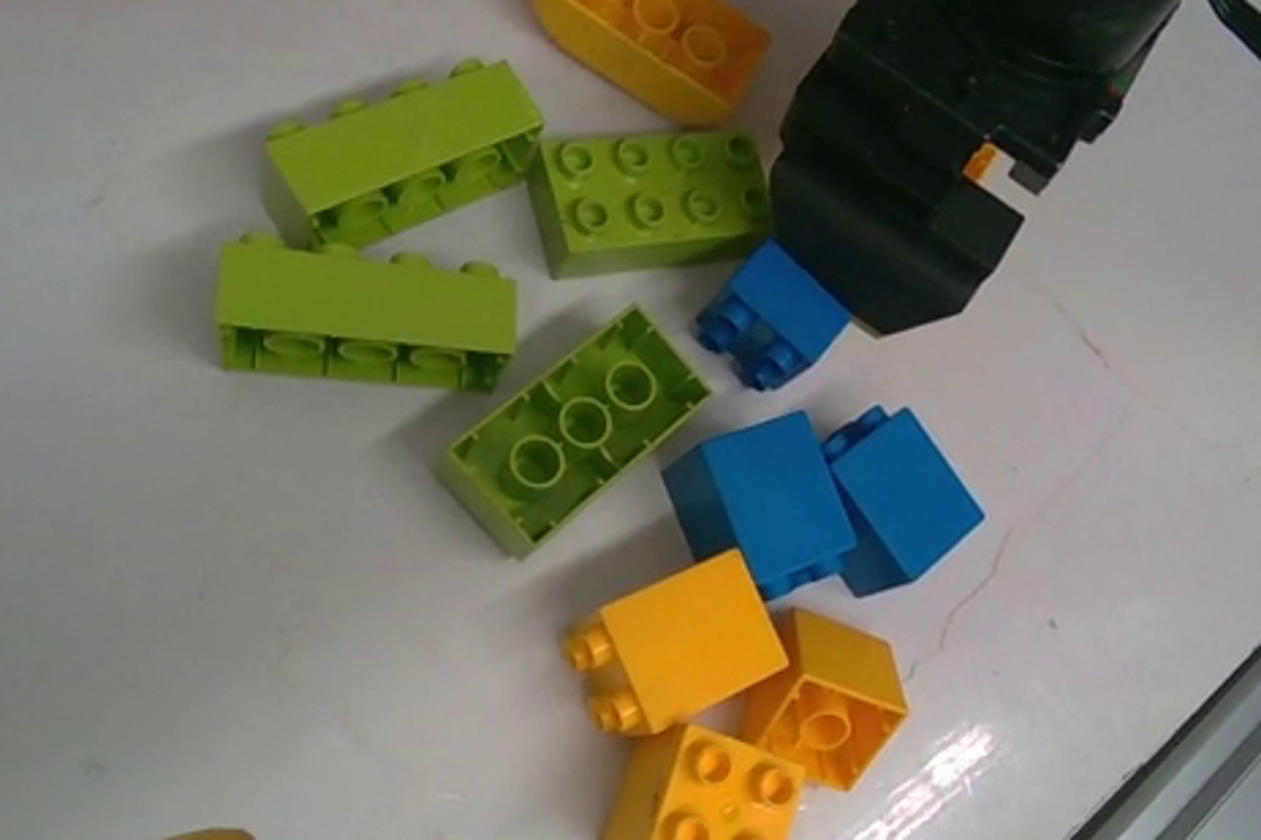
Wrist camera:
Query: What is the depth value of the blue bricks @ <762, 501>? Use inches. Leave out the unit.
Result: 10.5
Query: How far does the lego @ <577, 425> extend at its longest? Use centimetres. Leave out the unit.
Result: 6.7
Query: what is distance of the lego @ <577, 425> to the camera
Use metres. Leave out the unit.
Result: 0.270
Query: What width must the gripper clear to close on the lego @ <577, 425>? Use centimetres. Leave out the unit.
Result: 3.1
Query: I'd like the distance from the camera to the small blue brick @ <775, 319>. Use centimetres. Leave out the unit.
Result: 28.2
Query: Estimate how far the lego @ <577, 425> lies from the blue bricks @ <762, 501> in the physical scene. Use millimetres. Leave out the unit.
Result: 50
